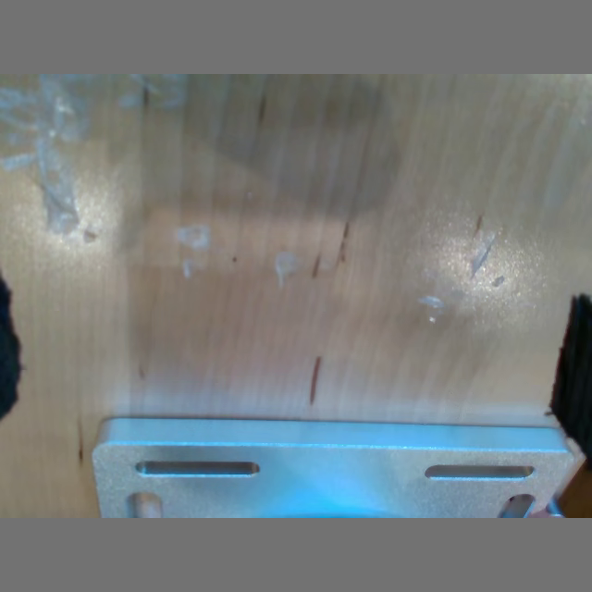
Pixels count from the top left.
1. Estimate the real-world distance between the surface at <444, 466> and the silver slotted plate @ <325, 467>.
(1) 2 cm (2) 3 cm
(2) 3 cm
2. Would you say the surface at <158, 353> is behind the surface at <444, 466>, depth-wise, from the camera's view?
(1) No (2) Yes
(1) No
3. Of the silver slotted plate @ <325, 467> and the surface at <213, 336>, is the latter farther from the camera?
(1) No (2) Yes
(1) No
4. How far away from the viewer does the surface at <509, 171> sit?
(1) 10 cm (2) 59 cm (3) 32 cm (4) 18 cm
(1) 10 cm
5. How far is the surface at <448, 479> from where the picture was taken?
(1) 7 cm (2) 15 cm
(2) 15 cm
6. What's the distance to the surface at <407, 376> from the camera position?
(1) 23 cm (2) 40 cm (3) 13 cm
(3) 13 cm
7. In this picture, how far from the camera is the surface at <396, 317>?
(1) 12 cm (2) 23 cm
(1) 12 cm
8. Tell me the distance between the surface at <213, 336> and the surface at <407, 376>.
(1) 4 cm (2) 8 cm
(1) 4 cm
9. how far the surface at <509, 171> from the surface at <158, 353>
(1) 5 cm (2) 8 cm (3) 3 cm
(2) 8 cm
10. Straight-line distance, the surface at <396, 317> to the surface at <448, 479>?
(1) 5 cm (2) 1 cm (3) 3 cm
(1) 5 cm
